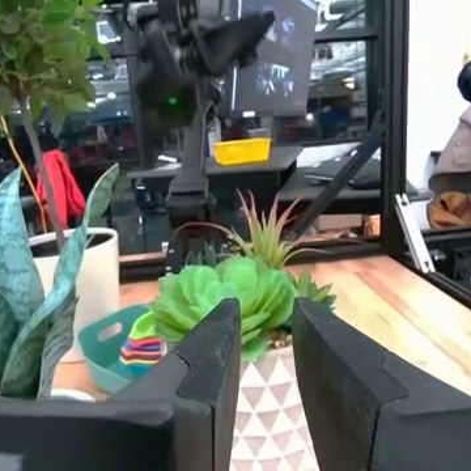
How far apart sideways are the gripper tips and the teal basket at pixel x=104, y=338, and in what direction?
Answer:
Left by 14.7 centimeters
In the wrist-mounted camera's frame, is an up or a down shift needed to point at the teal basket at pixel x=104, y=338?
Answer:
Down
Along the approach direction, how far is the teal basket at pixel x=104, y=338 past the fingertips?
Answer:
31.3 centimeters
